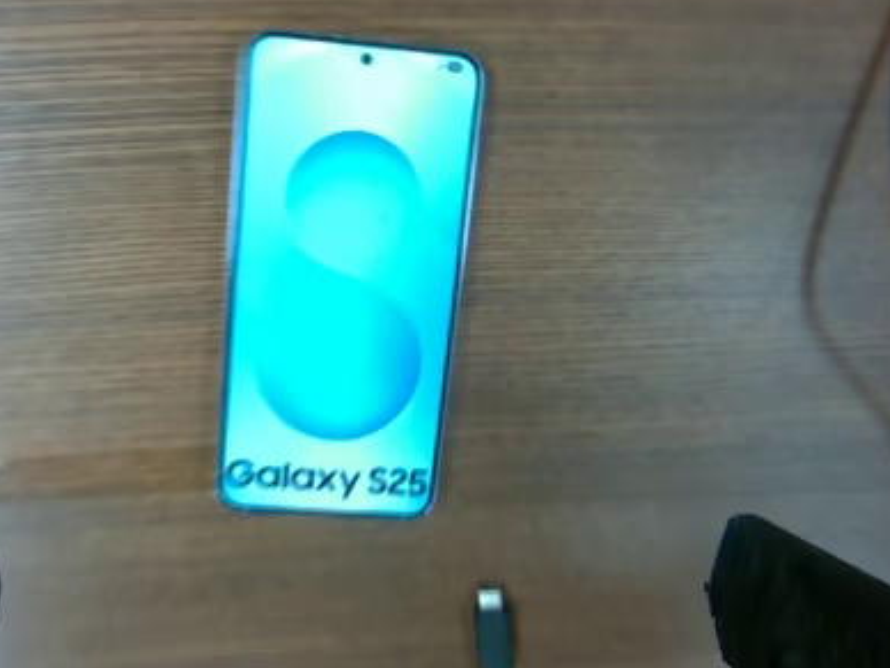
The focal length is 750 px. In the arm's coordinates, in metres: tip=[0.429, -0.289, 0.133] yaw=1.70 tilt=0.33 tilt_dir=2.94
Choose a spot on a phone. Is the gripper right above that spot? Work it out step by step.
Phone: pixel (356, 122)
Going straight down, the gripper lands at: (308, 340)
Offset right in the picture ≈ 0.013 m
Offset up in the picture ≈ 0.065 m
Picture right, in the arm's axes = (cos(yaw), sin(yaw)) = (cos(1.70), sin(1.70)) = (-0.129, 0.992)
Picture up, in the arm's axes = (-sin(yaw), cos(yaw)) = (-0.992, -0.129)
Move = offset right * picture right + offset up * picture up = 0.013 * (-0.129, 0.992) + 0.065 * (-0.992, -0.129) = (-0.066, 0.005) m
New position = tip + move = (0.429, -0.289) + (-0.066, 0.005) = (0.363, -0.284) m
Length of the move = sqrt((-0.066)^2 + 0.005^2) = 0.066 m
Lined up (within 0.02 m)? 0.066 >= 0.02, so no
